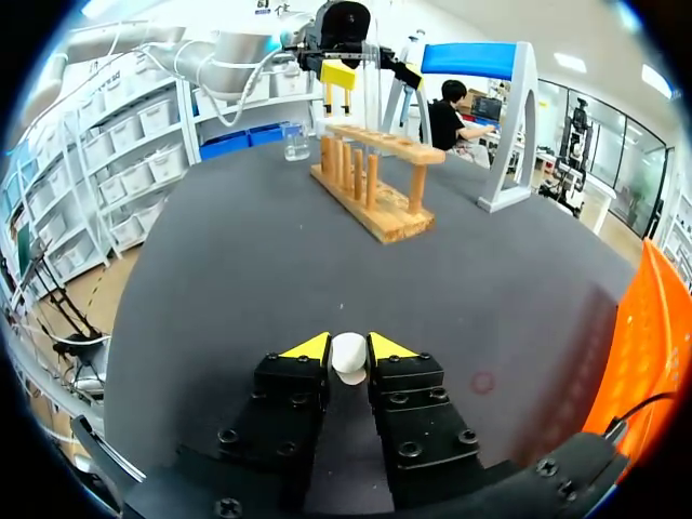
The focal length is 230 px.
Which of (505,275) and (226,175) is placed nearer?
(505,275)

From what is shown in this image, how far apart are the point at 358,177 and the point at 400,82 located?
1.062 feet

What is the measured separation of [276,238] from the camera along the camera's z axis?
0.235 metres

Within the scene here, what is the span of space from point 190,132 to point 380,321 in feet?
6.419

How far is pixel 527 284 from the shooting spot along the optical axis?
0.167 m

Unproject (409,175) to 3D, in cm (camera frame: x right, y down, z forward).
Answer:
(10.3, -13.5, 37.6)

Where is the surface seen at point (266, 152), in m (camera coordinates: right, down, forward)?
(-0.239, -0.284, 0.574)

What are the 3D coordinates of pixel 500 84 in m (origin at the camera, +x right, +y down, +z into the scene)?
(2.843, -3.194, 2.724)

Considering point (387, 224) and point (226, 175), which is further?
point (226, 175)

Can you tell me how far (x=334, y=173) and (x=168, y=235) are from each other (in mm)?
266

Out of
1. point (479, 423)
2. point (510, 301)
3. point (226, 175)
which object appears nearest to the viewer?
point (479, 423)

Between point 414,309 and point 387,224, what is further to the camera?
point 387,224

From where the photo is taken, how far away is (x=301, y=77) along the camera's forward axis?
1.404m

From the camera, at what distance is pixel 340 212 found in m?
0.274

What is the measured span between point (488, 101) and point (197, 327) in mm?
2523

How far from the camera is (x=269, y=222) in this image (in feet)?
0.861

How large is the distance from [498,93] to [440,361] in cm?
496.5

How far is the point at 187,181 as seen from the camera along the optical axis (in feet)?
1.470

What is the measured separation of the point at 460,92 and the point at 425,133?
1.492m

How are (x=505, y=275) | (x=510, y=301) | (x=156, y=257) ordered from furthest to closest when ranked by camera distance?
(x=156, y=257) > (x=505, y=275) > (x=510, y=301)

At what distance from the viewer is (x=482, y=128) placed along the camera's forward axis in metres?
1.448

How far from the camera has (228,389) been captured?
110 millimetres

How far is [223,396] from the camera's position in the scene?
10.5cm
